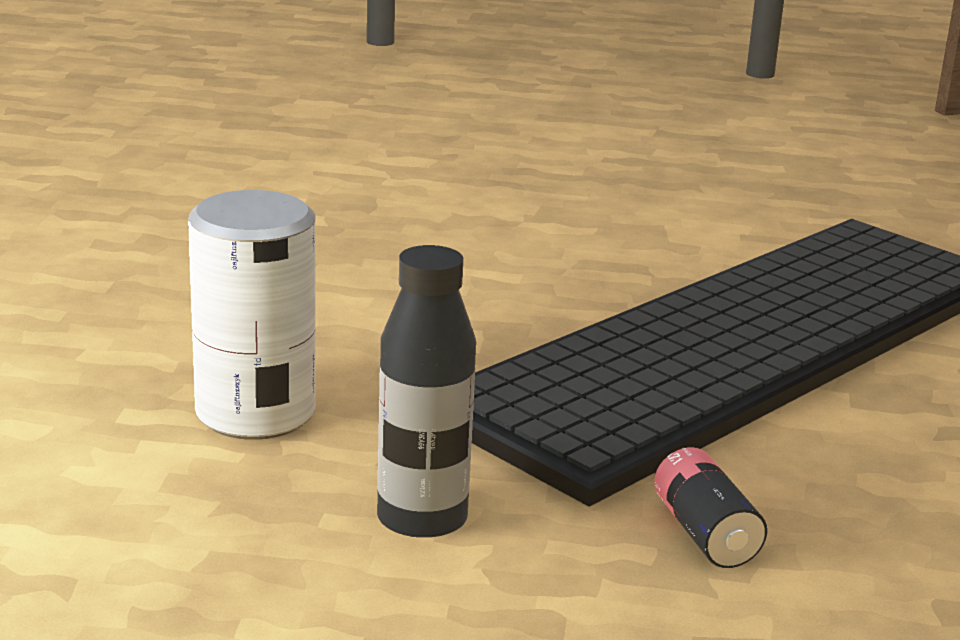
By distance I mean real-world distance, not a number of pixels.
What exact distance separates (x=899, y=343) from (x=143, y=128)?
0.66 m

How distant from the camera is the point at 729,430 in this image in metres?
0.88

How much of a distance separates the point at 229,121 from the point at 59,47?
11.04 inches

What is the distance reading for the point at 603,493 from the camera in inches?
31.74

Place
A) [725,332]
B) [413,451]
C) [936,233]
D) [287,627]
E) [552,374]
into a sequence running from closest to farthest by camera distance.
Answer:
[287,627], [413,451], [552,374], [725,332], [936,233]

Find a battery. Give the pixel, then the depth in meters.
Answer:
[710, 508], 0.753 meters

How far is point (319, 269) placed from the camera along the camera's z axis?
1064 mm

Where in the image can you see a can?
(253, 312)

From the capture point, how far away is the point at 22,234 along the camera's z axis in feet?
3.60

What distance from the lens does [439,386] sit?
2.419ft

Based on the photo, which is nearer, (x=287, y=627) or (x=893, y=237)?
(x=287, y=627)

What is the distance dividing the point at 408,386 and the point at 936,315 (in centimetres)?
43.1

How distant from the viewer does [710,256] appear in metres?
1.12

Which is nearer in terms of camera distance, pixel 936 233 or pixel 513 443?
pixel 513 443

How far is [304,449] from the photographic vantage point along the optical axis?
844mm

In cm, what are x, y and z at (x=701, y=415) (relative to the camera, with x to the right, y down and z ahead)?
(12.2, 5.3, 87.0)

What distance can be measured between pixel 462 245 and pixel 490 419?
282 millimetres

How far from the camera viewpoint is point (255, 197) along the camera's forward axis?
84.1cm

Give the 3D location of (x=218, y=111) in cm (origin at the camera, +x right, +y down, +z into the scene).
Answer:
(-22.6, -18.0, 136.4)
